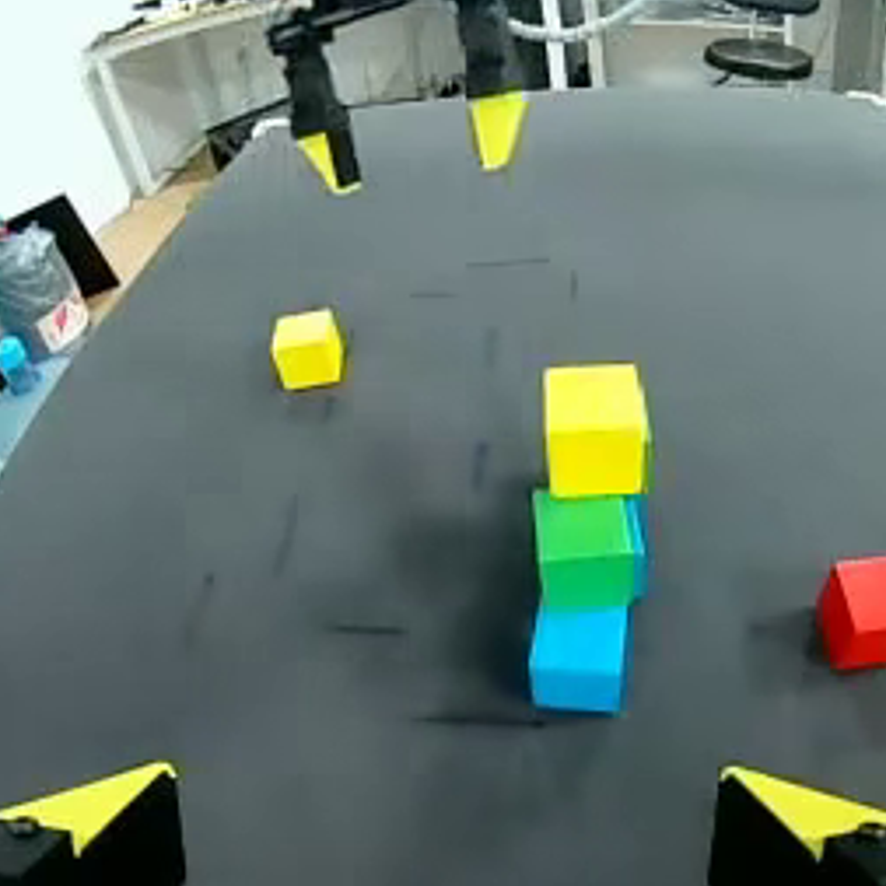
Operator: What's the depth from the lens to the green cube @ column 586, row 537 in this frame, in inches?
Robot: 9.0 inches.
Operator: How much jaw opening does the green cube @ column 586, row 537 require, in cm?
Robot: 3.1 centimetres.
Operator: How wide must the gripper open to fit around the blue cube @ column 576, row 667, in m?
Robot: 0.031 metres.
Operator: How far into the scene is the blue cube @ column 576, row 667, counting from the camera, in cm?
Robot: 23.2 centimetres.
